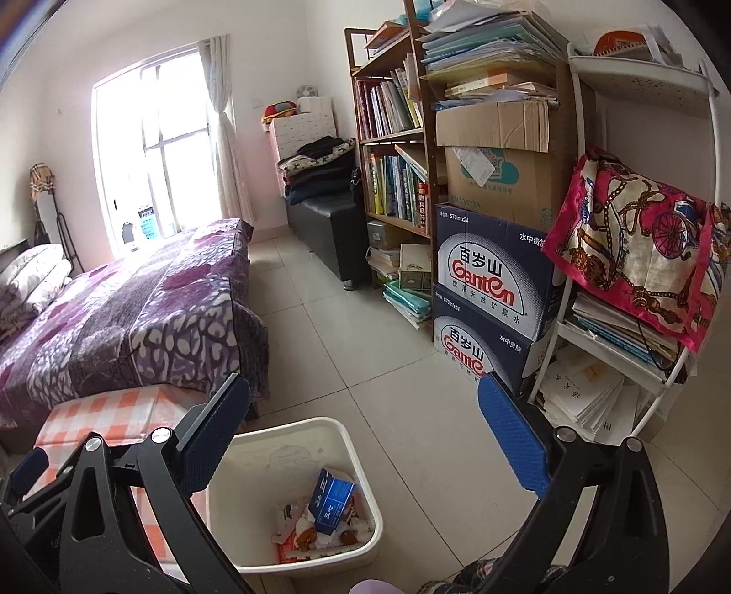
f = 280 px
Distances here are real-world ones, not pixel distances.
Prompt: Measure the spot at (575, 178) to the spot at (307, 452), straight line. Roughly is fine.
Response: 26in

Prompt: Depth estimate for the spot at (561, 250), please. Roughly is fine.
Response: 16in

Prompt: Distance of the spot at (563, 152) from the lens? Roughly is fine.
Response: 14in

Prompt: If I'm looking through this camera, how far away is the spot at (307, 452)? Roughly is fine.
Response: 16in

